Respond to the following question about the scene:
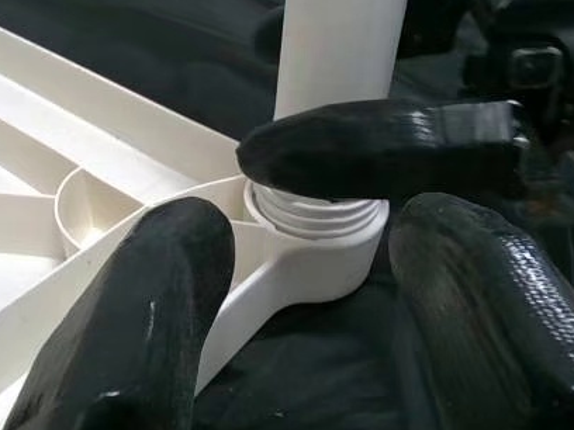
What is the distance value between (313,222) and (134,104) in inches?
4.33

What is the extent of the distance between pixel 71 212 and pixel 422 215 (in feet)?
0.524

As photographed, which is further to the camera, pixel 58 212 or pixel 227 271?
pixel 58 212

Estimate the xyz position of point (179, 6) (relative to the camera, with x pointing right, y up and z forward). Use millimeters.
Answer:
(-74, 144, 388)

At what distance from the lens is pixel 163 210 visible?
0.093 m

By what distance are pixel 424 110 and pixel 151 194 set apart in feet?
0.435

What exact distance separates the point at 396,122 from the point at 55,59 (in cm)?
19.6

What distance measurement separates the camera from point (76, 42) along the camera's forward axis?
35.2 centimetres

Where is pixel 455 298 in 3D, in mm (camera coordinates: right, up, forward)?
(22, -11, 76)

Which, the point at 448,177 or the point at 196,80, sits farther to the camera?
the point at 196,80

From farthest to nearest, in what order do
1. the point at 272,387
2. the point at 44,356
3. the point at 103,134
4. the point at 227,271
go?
the point at 103,134 → the point at 272,387 → the point at 227,271 → the point at 44,356

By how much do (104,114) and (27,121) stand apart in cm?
3.9

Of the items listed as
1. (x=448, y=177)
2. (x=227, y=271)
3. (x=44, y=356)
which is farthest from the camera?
(x=448, y=177)

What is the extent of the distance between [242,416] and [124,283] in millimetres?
138

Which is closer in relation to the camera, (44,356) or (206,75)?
(44,356)

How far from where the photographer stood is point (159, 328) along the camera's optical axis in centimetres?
6.5

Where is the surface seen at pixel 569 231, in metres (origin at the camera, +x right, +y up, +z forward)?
(0.133, -0.007, 0.276)

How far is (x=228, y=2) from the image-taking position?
0.397 meters

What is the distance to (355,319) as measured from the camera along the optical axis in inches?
9.11

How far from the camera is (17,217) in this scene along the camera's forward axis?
0.209 meters

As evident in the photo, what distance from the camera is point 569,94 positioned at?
161 millimetres

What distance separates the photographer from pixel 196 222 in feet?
0.304

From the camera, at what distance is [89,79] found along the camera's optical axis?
26.7 cm
